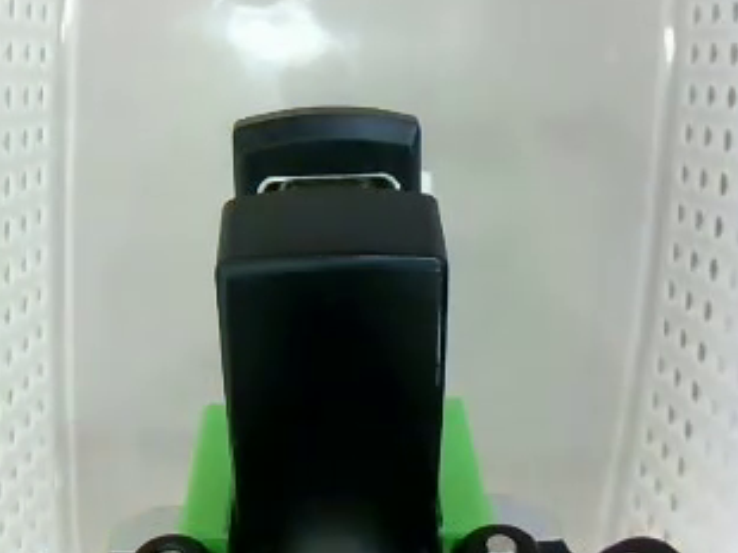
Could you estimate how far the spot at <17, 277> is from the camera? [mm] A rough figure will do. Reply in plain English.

The scene depth at the spot at <17, 277> is 229 mm.

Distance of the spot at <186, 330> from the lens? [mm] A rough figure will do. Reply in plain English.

The spot at <186, 330> has a depth from the camera of 265 mm.

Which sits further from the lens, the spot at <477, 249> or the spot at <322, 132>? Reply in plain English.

Ranking the spot at <322, 132> and the spot at <477, 249> by depth, the farther comes out as the spot at <477, 249>.

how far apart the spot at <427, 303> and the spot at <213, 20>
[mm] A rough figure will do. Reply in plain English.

The straight-line distance between the spot at <427, 303> and the spot at <213, 20> is 172 mm.

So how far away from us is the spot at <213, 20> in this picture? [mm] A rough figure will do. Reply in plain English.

The image puts the spot at <213, 20> at a depth of 245 mm.

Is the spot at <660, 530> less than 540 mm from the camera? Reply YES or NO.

YES

